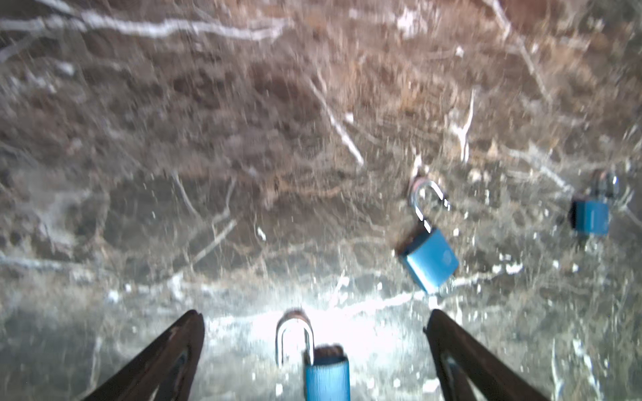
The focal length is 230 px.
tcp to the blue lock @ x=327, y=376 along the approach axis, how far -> Around 4.0 cm to go.
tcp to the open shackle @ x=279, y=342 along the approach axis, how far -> Around 5.6 cm to go.
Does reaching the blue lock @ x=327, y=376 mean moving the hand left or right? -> Should be right.
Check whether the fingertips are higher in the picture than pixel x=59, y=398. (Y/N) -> Y.
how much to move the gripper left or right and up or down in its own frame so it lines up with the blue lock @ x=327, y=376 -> Move the gripper 1.2 cm to the right and 11.9 cm down.
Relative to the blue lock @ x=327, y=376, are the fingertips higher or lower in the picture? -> In the picture, the fingertips appear higher than the blue lock @ x=327, y=376.
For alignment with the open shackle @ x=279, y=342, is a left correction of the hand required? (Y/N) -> Y
